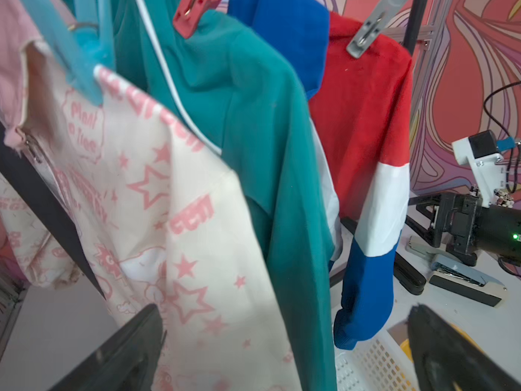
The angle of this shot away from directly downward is 49 degrees.
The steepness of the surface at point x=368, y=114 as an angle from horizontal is 77 degrees.
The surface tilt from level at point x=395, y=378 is 65 degrees.
